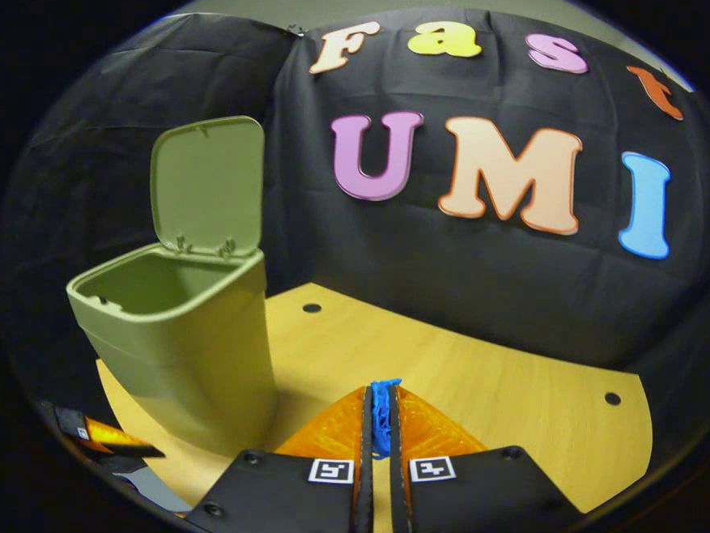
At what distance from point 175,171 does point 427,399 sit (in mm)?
546

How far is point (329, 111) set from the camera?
0.767m

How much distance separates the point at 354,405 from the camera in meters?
0.106

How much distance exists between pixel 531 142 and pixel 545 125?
0.248 ft

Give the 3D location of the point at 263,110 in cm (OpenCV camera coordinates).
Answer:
(-39.2, -74.8, 88.2)

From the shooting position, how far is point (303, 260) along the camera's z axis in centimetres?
94.7

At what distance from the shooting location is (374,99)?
0.671 metres

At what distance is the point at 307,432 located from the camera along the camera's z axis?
0.080m

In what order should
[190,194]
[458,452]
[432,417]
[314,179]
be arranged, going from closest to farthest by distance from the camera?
[458,452] → [432,417] → [190,194] → [314,179]

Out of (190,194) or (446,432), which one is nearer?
(446,432)

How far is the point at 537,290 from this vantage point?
51.1 cm

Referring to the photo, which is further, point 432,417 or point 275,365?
point 275,365

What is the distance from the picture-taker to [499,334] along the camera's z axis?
0.581m

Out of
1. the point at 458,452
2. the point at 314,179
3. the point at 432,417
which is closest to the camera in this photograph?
the point at 458,452

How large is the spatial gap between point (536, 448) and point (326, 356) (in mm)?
447

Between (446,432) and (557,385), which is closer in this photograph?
(446,432)

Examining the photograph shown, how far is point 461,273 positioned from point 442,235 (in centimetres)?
11.7

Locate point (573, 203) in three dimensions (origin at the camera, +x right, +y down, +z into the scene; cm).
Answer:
(47.9, -17.8, 43.0)

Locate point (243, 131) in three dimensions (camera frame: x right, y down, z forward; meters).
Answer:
(-0.121, -0.166, 0.232)

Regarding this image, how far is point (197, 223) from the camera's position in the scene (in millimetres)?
286

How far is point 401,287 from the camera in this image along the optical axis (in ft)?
2.386

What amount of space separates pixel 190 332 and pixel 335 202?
2.356 ft

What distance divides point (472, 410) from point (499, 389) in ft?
0.307
